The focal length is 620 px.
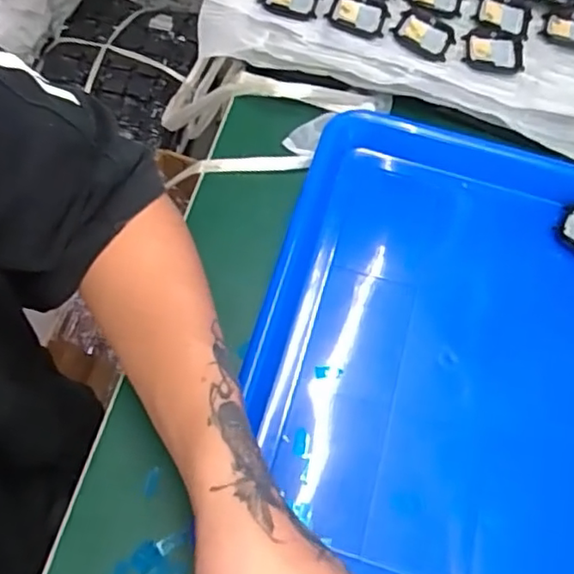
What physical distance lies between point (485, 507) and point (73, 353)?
2.203ft

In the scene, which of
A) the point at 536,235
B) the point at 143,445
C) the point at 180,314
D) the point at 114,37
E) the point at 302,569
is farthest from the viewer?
the point at 114,37

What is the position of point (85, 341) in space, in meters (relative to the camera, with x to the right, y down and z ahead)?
(-0.305, 0.082, 0.928)

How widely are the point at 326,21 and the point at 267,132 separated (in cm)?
9.7

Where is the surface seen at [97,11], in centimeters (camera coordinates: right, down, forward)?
(-37.3, -54.2, 118.9)

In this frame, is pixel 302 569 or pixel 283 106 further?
pixel 283 106

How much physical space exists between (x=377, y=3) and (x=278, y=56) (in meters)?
0.089

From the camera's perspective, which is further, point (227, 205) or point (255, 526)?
point (227, 205)

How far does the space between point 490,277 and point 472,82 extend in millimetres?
150

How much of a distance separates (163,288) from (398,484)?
0.183m

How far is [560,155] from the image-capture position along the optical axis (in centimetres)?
46.8

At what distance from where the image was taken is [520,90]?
0.479 meters

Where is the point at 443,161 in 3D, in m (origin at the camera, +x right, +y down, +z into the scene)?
(0.117, -0.094, 0.465)

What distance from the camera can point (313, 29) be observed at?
48.2 centimetres

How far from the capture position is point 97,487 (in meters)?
0.364

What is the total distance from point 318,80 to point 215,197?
12.5cm

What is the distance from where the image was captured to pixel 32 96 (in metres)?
0.323

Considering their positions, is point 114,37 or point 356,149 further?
point 114,37

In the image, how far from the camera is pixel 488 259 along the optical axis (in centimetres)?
45.8

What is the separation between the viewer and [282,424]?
1.253ft

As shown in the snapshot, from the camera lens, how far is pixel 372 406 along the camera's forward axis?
15.59 inches

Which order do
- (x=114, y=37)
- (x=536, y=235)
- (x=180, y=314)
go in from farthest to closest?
(x=114, y=37) > (x=536, y=235) > (x=180, y=314)

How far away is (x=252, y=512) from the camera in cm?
26.9
